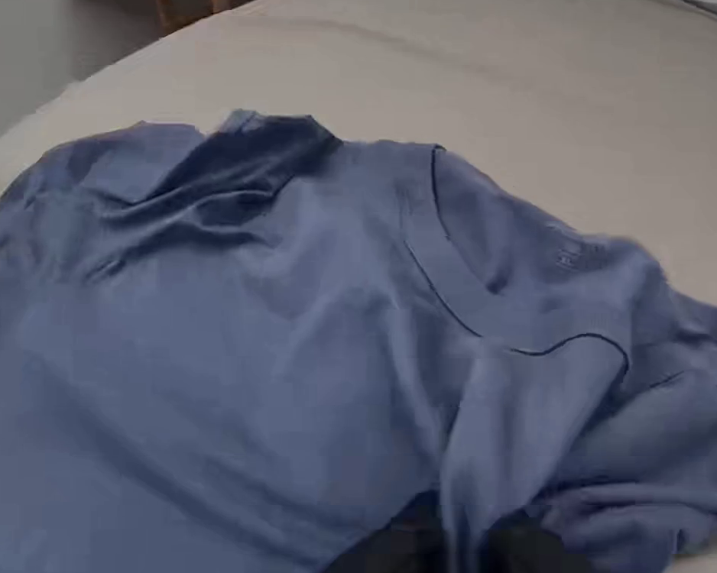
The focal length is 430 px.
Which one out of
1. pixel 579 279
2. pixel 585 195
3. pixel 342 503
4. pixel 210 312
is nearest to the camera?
pixel 342 503

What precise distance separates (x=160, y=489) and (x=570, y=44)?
492mm

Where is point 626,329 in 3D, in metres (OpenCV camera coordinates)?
(0.088, 0.014, 0.125)

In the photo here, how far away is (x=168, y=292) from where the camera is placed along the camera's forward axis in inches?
7.45

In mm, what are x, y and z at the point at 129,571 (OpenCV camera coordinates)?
(-88, 96, 121)

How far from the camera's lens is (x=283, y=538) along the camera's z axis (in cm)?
12.2

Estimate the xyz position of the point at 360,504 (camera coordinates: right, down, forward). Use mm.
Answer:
(-2, 65, 121)

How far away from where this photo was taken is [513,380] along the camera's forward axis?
126mm

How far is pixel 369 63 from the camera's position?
1.120 feet

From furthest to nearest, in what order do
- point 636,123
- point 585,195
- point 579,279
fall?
point 636,123
point 585,195
point 579,279

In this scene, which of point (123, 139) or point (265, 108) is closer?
point (123, 139)

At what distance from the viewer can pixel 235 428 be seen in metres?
0.14

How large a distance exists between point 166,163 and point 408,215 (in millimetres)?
157

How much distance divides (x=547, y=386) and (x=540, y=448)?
0.02 metres

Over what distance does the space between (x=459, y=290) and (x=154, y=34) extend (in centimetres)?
190.6

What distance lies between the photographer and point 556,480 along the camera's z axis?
110 millimetres

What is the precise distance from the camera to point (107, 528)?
13.0cm

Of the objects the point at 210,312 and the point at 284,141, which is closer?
the point at 210,312

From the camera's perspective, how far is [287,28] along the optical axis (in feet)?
1.48

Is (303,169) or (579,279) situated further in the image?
(303,169)

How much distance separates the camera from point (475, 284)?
159 mm

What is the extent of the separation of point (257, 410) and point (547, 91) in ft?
0.99

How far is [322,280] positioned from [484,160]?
0.12 metres
